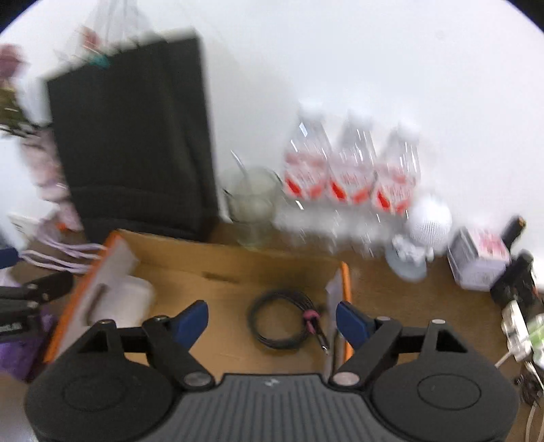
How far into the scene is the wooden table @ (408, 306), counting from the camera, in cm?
Roughly 33.3 cm.

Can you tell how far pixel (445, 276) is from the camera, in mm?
Roughly 372 mm from the viewpoint.

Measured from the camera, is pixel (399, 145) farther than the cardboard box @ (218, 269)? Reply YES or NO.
NO.

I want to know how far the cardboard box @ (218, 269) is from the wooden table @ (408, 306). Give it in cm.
Around 28.5 cm.

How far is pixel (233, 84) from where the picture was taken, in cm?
Estimated at 28.1 cm.

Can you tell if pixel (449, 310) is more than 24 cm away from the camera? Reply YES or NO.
YES.

